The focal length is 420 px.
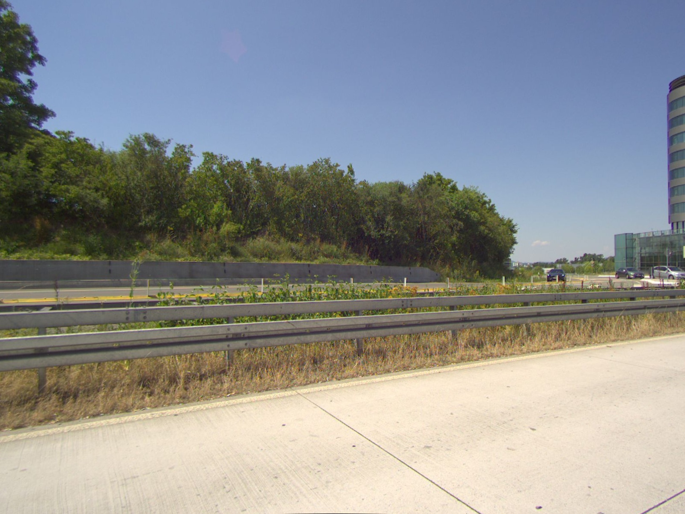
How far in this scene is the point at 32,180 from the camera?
61.8 ft

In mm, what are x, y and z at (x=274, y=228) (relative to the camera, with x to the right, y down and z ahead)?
(-4152, -1688, 25663)

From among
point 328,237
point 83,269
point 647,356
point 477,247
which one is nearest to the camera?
point 647,356

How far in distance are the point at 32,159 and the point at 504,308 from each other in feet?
72.2

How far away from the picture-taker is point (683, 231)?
4177 centimetres

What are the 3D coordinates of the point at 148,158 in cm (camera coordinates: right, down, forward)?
(-1018, -495, 2208)

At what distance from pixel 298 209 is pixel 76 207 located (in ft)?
43.5

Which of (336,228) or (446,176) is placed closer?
(336,228)

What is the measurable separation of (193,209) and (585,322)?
762 inches

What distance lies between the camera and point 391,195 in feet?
105

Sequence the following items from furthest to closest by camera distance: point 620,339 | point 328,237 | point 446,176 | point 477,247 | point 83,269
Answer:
1. point 477,247
2. point 446,176
3. point 328,237
4. point 83,269
5. point 620,339

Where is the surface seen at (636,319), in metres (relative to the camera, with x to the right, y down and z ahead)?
(6.78, 1.38, 9.79)

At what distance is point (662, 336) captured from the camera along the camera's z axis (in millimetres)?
8685

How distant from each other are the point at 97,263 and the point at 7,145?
799 cm

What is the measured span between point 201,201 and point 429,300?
1903 cm

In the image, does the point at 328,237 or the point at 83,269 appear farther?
the point at 328,237

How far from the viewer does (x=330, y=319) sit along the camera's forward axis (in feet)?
19.2

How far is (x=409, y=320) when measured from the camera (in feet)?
22.1

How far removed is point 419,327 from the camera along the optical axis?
6709 mm

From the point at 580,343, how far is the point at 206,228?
18549 mm

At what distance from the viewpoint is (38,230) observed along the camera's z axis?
1793 centimetres

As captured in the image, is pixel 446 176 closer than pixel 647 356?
No

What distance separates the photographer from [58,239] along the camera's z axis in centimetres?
1781
